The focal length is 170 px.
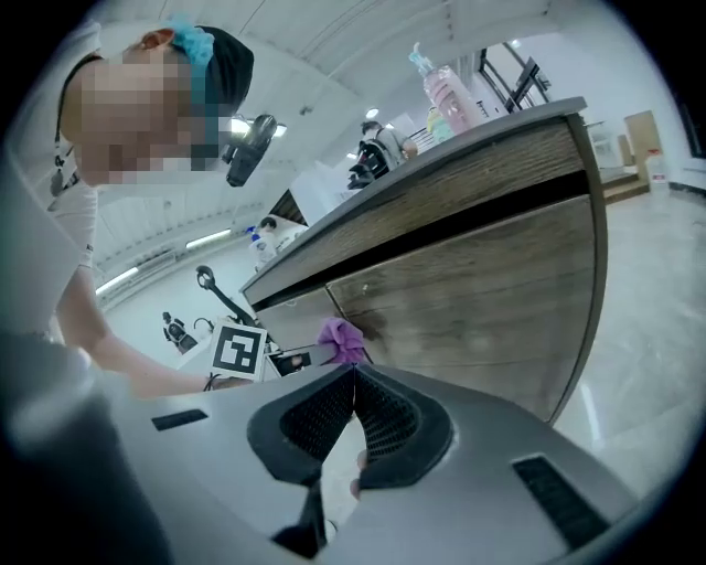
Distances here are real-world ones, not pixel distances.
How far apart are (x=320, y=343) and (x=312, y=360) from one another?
0.040 meters

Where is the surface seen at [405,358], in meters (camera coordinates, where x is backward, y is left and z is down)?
(-0.275, -0.089, 0.136)

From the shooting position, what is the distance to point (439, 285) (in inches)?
7.47

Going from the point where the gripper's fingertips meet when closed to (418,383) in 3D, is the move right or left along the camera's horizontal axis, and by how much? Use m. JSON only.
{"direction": "right", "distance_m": 0.041}

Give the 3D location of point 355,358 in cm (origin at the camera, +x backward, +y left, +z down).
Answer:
(-27.7, -0.1, 13.4)

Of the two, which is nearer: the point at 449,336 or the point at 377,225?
the point at 377,225

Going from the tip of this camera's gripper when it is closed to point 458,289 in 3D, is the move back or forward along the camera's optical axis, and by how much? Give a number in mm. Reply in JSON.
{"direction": "forward", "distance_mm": 73}

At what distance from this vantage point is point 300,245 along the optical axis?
0.266 meters

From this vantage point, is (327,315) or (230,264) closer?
(327,315)

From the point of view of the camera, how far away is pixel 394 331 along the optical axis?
0.849 ft

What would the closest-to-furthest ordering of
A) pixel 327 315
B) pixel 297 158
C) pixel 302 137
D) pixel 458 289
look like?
1. pixel 458 289
2. pixel 327 315
3. pixel 302 137
4. pixel 297 158

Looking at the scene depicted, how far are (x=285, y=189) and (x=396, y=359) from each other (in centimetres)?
451.8

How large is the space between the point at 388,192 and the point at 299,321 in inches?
13.45

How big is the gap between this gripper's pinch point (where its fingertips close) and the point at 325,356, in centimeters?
15.9

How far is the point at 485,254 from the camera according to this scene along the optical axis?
5.82 inches

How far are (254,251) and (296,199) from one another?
12.832ft

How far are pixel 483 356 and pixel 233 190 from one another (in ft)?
13.763

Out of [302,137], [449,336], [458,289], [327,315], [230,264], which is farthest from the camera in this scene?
[230,264]

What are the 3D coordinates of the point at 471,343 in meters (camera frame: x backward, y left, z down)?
(-0.200, -0.164, 0.087)

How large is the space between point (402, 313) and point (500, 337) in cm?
14.1

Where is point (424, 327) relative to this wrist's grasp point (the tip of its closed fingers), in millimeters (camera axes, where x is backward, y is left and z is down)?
(-121, -107, 13)

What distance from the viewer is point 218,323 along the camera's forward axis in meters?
0.169

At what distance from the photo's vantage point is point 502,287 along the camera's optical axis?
15.1 centimetres

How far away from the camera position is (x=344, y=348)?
270 mm

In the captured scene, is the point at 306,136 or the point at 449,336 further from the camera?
the point at 306,136

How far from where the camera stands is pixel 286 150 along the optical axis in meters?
2.577

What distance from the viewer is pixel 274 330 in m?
0.496
